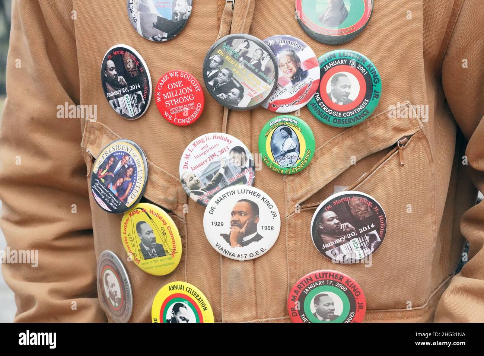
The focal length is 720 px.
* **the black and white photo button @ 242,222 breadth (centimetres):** 7.6
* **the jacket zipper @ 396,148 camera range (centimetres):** 69.6
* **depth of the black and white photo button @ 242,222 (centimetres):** 70.3
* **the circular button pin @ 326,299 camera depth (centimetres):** 70.5
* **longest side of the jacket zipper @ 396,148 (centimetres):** 13.1
